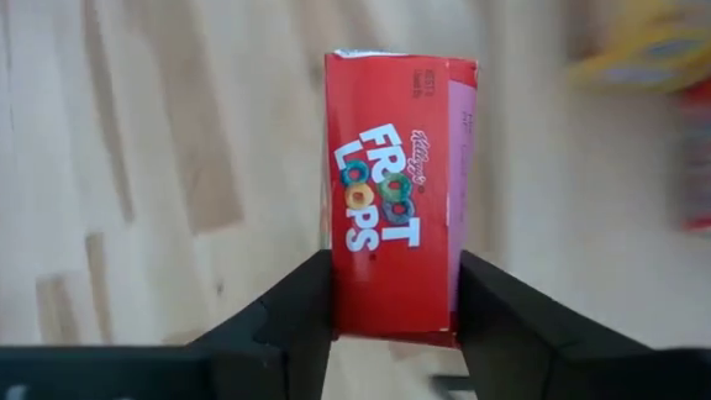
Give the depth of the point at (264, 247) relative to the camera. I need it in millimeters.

Maybe 325 mm.

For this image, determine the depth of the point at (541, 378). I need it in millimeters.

The point at (541, 378) sits about 62 mm away.

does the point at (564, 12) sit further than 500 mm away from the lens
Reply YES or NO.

NO

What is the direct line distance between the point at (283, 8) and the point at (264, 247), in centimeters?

Looks like 22.7 cm.

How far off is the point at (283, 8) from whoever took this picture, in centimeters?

Looks like 37.7 cm.

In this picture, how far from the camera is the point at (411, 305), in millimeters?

Somewhere near 90 mm.

